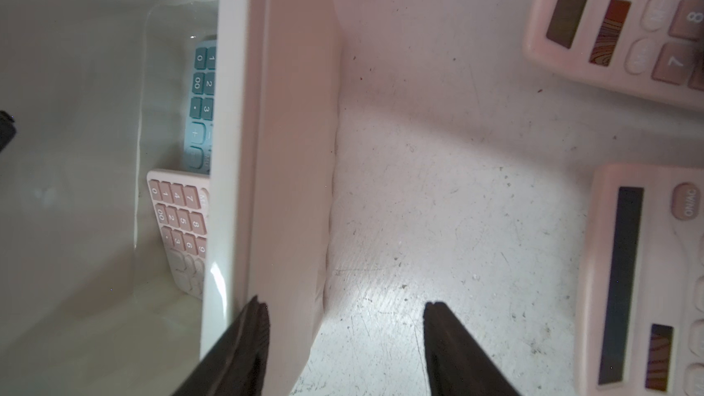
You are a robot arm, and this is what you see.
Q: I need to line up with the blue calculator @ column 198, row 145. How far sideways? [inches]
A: 5.7 in to the left.
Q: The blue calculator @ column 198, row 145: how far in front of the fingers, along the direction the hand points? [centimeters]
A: Still 17.3 cm.
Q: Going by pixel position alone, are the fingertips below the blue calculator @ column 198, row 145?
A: Yes.
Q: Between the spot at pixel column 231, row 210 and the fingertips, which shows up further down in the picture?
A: The fingertips are further down in the picture.
